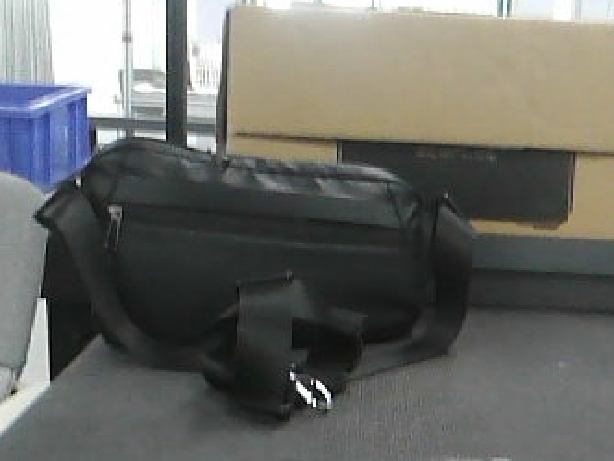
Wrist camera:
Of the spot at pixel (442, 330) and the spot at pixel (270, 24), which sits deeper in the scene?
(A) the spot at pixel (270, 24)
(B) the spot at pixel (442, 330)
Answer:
(A) the spot at pixel (270, 24)
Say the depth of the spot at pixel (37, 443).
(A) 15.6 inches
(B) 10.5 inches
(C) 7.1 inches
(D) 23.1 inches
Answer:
(D) 23.1 inches
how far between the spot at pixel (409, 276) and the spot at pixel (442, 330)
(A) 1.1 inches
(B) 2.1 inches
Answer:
(B) 2.1 inches
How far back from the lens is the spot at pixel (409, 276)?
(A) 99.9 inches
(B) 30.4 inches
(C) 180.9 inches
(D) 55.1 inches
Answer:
(B) 30.4 inches
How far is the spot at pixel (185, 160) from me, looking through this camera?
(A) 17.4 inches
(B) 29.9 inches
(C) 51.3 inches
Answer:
(B) 29.9 inches
